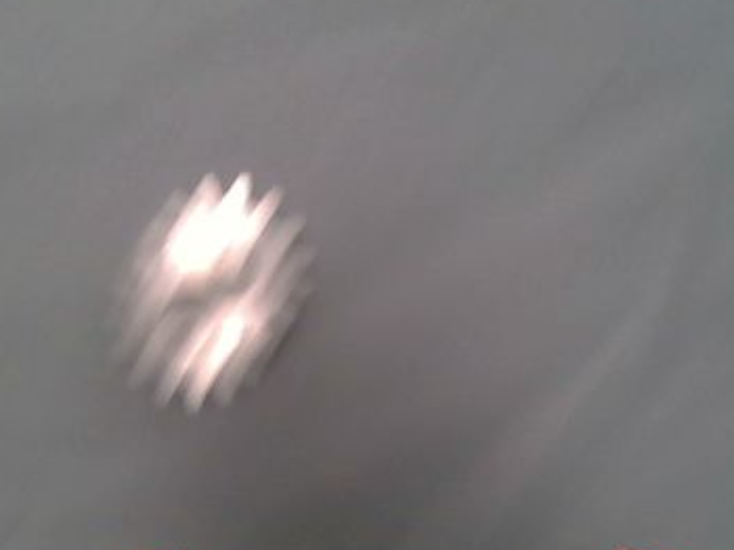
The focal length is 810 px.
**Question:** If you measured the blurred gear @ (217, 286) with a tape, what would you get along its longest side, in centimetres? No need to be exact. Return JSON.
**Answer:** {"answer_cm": 6}

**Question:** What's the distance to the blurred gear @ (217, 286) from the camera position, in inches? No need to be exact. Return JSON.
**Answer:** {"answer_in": 8}

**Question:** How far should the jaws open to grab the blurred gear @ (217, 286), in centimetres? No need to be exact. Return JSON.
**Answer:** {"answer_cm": 5}

